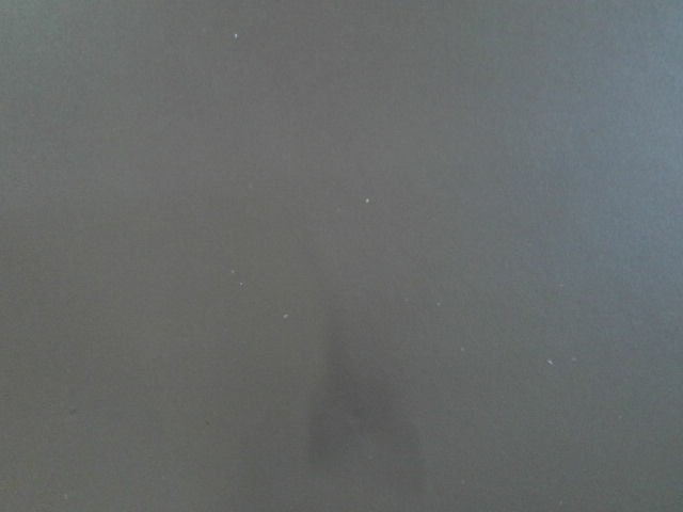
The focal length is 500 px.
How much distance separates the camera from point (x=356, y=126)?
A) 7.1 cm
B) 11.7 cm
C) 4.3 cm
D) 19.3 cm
D
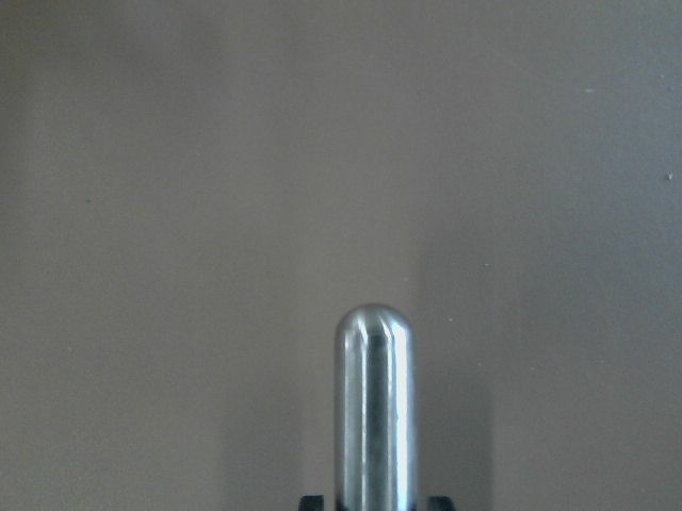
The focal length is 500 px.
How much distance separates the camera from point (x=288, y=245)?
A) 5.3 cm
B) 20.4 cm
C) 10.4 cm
B
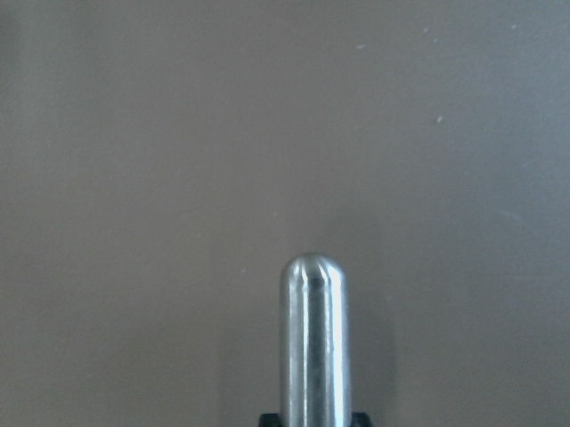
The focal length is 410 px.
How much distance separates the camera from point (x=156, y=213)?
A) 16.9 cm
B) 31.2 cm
A
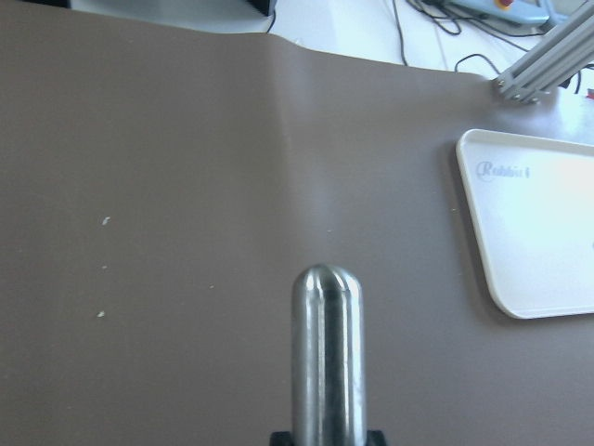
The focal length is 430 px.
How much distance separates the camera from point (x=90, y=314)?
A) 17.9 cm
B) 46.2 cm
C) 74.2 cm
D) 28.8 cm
D
